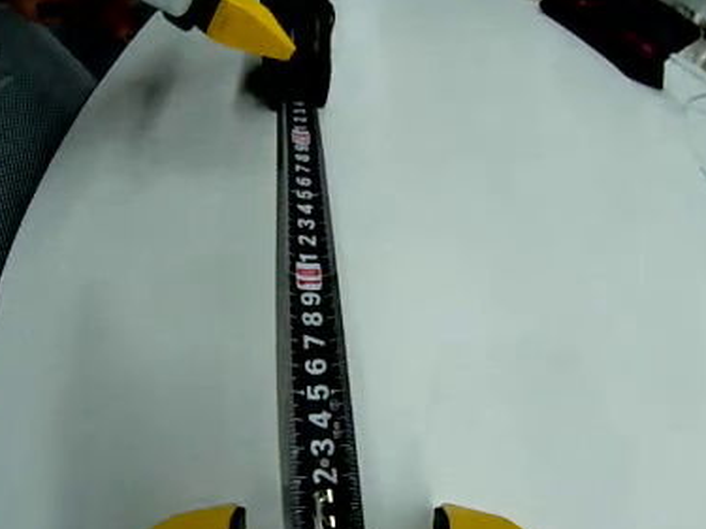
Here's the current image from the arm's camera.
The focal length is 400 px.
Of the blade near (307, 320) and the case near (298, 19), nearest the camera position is the blade.
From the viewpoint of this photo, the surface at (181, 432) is 13.7 cm away.
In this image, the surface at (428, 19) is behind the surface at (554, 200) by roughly 14.5 cm.
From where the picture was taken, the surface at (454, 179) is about 21.8 cm away.
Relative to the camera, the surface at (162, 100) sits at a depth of 27.0 cm.
